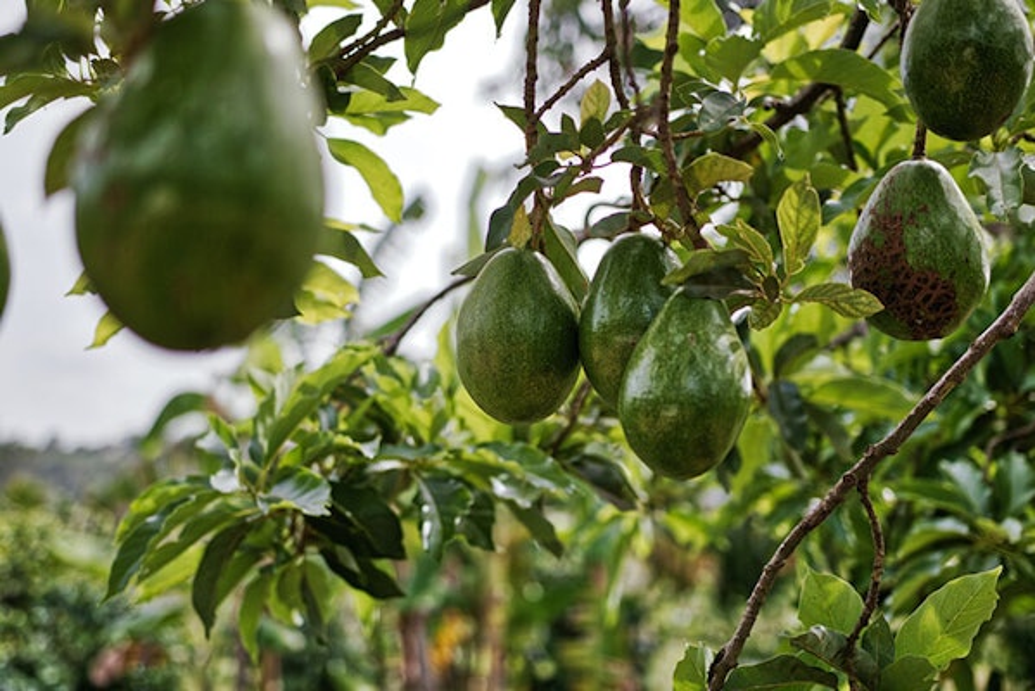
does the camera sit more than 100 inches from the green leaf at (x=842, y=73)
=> no
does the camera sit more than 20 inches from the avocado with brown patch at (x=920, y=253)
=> yes
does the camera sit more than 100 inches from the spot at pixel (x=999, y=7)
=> no
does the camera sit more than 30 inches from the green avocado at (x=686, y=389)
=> yes
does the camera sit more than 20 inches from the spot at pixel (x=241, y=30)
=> yes
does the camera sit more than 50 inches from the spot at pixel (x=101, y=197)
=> no
